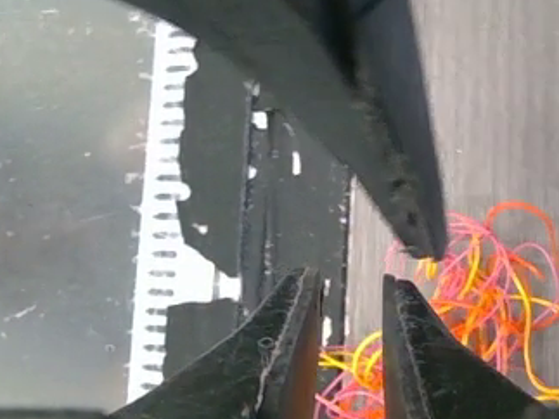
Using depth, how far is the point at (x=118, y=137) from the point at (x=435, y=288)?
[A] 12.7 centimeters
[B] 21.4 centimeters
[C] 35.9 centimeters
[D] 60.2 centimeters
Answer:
B
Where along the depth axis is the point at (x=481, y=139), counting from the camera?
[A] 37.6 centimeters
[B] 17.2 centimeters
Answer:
A
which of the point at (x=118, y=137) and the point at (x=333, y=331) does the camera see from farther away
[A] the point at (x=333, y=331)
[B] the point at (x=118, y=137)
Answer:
B
